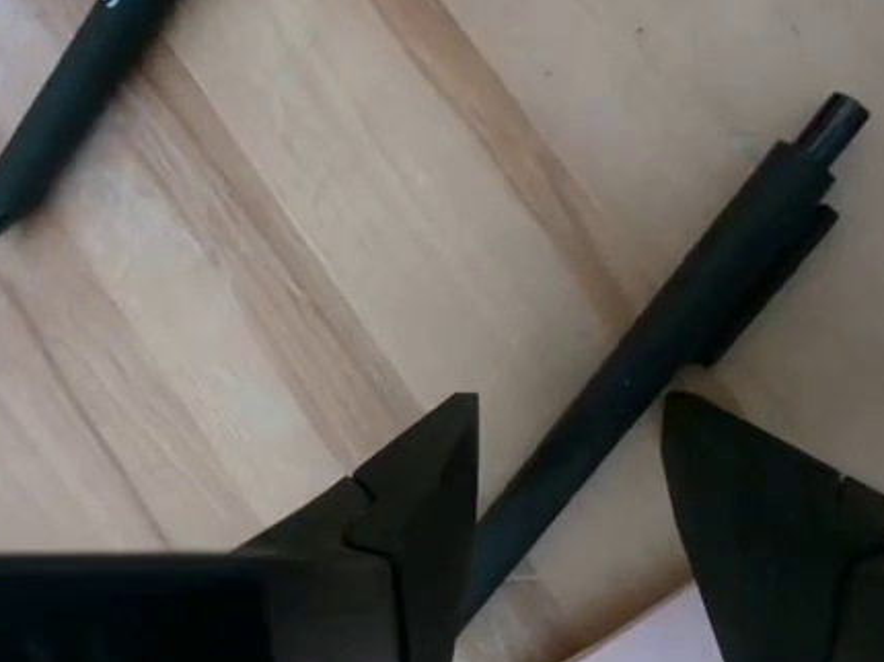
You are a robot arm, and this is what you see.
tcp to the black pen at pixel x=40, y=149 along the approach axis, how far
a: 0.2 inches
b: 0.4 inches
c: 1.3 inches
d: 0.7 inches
c
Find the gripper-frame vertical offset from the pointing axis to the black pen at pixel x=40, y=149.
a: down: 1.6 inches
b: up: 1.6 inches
b
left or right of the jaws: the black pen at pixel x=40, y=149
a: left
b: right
a
